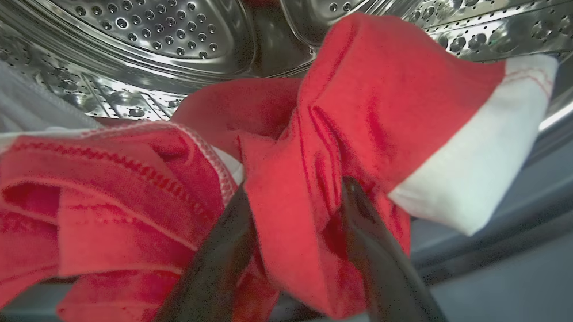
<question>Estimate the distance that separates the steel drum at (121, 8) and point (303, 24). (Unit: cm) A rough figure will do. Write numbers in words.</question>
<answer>Nineteen centimetres.</answer>
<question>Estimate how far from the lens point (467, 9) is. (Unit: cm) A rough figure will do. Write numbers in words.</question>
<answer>Twenty-eight centimetres.</answer>
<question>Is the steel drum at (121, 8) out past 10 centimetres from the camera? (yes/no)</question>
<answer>Yes.</answer>
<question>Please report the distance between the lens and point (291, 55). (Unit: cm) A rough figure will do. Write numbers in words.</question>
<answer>Thirty-three centimetres.</answer>
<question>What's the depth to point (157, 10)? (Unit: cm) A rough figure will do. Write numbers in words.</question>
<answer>Twenty-nine centimetres.</answer>
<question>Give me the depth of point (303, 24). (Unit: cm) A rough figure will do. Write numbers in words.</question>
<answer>Thirty-one centimetres.</answer>
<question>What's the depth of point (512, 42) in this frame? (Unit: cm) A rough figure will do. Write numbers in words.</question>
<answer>Twenty-six centimetres.</answer>
